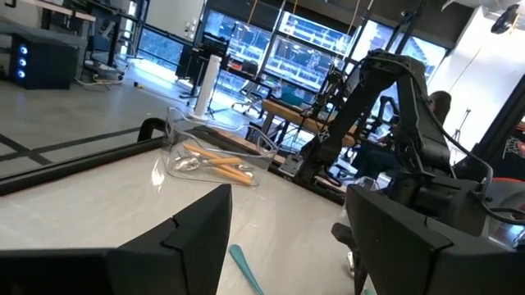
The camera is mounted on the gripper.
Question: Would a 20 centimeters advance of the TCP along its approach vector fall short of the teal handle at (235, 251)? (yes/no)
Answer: Yes.

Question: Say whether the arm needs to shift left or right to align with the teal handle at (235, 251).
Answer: Left.

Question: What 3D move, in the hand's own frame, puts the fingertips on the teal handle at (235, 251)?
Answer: Left: 5.8 centimeters; down: 23.9 centimeters; forward: 24.4 centimeters.

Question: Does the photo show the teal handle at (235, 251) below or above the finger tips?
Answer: Below.

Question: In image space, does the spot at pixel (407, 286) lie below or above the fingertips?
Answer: Below.

